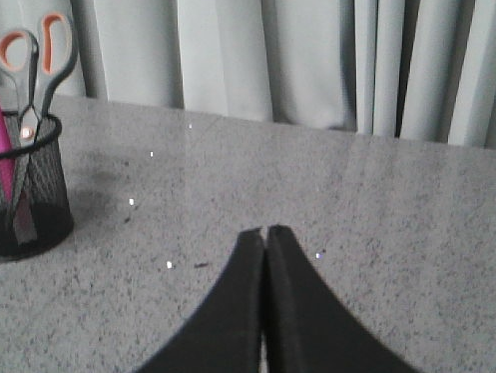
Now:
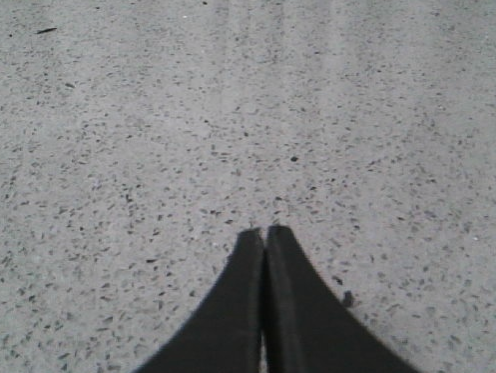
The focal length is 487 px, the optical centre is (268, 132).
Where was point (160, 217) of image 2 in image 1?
out of view
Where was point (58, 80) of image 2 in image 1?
hidden
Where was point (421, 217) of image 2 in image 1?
out of view
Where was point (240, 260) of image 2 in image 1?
on the gripper
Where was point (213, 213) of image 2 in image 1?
out of view
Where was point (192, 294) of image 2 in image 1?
out of view
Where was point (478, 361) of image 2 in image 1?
out of view
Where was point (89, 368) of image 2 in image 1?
out of view
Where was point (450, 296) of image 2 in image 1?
out of view
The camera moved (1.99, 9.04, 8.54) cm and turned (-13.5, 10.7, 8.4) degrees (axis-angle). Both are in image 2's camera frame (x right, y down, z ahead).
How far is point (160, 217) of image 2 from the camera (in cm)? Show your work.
Same point in image 1: out of view, so can't triangulate
Depth ≈ 18.3 cm
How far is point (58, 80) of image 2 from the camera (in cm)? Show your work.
Same point in image 1: hidden, so can't triangulate
Depth ≈ 26.0 cm
